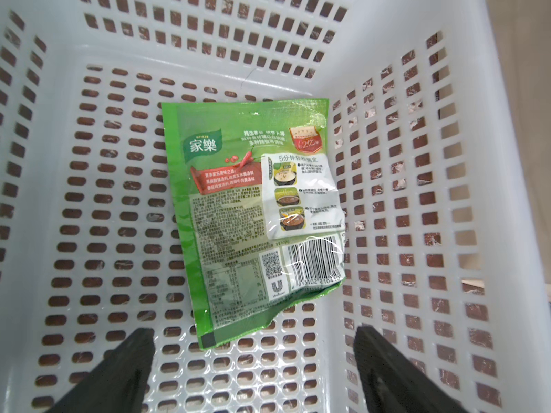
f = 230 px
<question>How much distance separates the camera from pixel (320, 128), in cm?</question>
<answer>19.2</answer>
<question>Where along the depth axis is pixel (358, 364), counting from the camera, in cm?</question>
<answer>9.8</answer>
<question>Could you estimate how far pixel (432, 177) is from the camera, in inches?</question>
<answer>5.3</answer>
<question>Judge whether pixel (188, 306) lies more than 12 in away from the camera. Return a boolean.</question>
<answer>False</answer>
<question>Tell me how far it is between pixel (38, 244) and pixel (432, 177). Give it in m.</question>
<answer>0.223</answer>
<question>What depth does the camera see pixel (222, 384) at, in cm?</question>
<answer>14.8</answer>
